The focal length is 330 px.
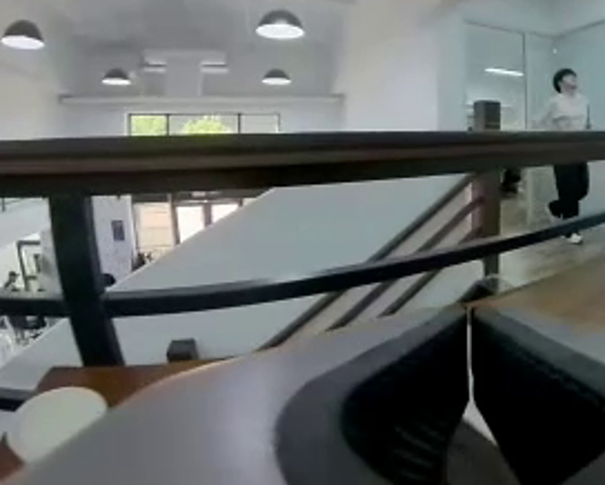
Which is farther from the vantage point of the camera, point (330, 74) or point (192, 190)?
point (330, 74)

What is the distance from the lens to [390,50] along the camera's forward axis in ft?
12.345

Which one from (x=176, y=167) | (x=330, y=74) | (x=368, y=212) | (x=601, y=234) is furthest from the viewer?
(x=330, y=74)

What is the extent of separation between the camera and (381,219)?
2110 millimetres

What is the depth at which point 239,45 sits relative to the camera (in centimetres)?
559.9

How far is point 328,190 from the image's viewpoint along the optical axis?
2.068 metres

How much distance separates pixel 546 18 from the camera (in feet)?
8.679

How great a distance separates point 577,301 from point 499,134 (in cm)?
34.5

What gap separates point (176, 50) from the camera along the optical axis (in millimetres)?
5459

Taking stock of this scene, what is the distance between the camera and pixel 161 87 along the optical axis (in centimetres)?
592.4

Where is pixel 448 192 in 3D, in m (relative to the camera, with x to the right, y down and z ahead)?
(0.934, -0.305, 2.071)

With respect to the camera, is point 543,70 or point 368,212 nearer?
point 368,212

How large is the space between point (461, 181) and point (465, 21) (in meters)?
2.146

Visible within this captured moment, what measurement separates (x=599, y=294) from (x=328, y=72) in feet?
20.311

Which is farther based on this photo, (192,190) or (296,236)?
(296,236)

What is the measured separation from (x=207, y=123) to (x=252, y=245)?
512.2 centimetres

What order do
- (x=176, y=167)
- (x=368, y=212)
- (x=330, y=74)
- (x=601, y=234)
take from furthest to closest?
(x=330, y=74), (x=601, y=234), (x=368, y=212), (x=176, y=167)

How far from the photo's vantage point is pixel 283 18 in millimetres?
3244

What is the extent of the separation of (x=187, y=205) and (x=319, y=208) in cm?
648.5

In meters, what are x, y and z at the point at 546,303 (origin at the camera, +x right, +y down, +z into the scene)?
(0.374, 0.125, 0.460)

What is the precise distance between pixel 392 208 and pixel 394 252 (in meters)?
0.291

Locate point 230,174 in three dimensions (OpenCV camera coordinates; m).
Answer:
(-0.107, -0.094, 0.518)

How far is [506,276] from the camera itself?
229.2cm
